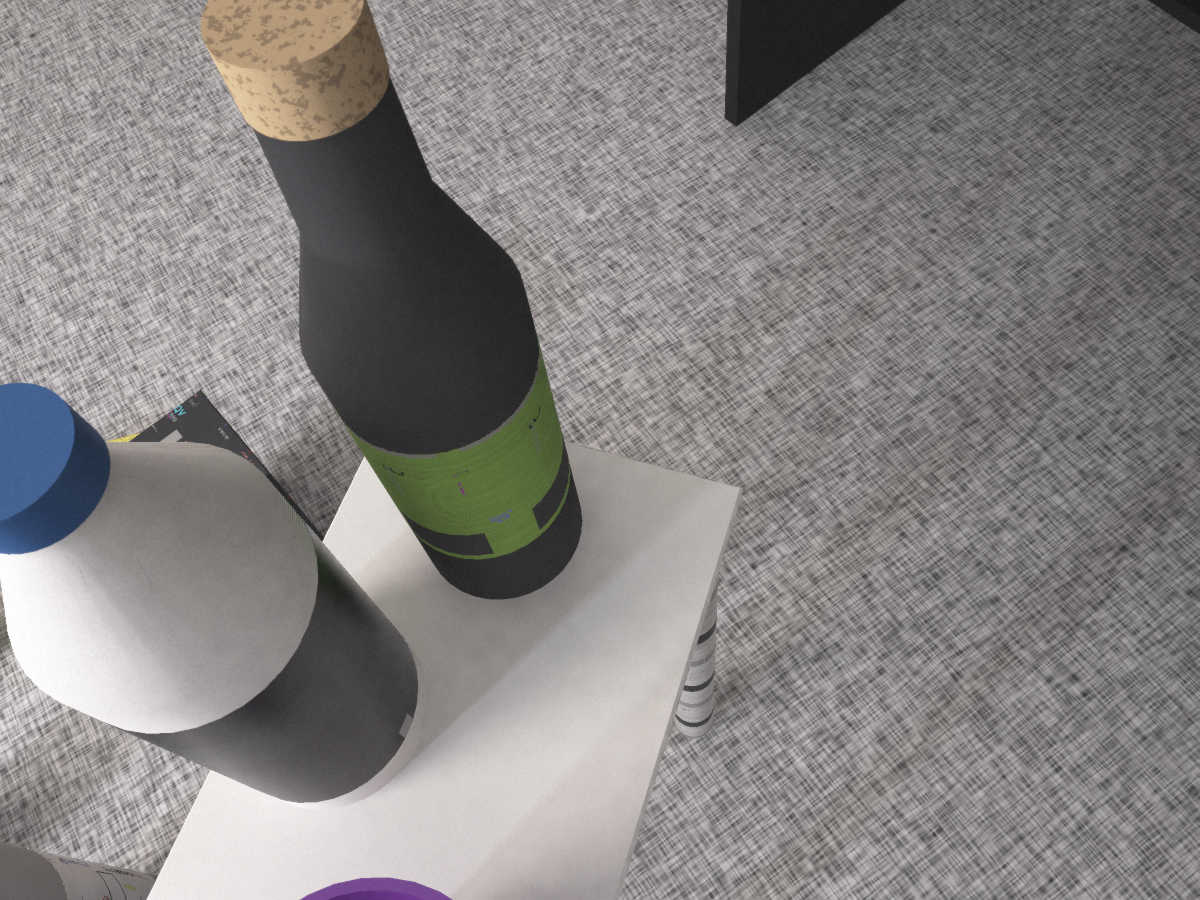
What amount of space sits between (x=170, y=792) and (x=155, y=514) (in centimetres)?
51.1

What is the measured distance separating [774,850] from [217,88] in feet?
2.65

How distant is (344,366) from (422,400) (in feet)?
0.07

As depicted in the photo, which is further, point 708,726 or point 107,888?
point 708,726

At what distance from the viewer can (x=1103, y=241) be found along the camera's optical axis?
0.78 meters

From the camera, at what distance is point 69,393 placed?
2.610 feet

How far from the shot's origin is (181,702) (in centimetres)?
22.6

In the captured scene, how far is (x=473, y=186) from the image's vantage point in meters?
0.86

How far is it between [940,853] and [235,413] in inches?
22.45

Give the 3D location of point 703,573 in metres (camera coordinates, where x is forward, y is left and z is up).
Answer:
(0.371, -0.038, -0.045)

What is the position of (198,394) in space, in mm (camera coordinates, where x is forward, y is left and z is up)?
(636, 250, 35)

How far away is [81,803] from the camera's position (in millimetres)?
646

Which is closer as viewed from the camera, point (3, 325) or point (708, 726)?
point (708, 726)

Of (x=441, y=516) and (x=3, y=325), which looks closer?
(x=441, y=516)

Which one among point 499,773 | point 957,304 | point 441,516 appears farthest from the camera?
point 957,304

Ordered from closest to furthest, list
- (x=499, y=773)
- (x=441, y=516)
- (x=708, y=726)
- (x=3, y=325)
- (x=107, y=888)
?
1. (x=441, y=516)
2. (x=499, y=773)
3. (x=107, y=888)
4. (x=708, y=726)
5. (x=3, y=325)

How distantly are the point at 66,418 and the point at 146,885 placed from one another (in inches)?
18.45

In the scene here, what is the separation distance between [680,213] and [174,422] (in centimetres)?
42.0

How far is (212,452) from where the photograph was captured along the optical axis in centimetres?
24.5

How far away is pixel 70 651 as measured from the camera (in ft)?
0.70

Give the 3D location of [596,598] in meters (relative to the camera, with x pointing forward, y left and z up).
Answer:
(0.370, 0.001, -0.054)

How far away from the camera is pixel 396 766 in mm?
342

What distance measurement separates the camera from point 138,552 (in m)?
0.21
